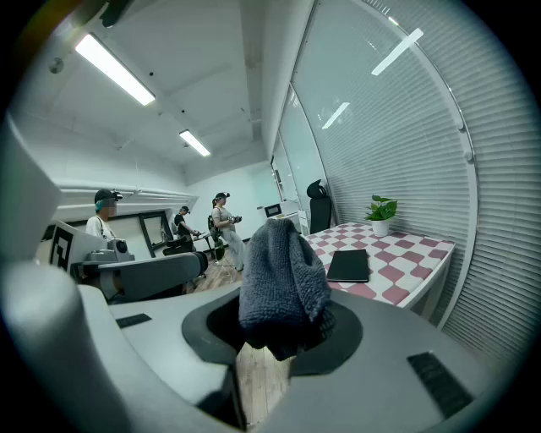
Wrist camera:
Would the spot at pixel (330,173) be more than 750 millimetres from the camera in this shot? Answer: yes
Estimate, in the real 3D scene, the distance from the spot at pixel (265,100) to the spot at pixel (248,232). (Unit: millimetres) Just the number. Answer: 3665
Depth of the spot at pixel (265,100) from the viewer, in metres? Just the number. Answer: 2.085
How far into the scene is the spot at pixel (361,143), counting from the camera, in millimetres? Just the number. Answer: 657
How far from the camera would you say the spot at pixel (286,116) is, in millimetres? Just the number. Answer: 1602
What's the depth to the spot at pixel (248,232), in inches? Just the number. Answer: 164.2
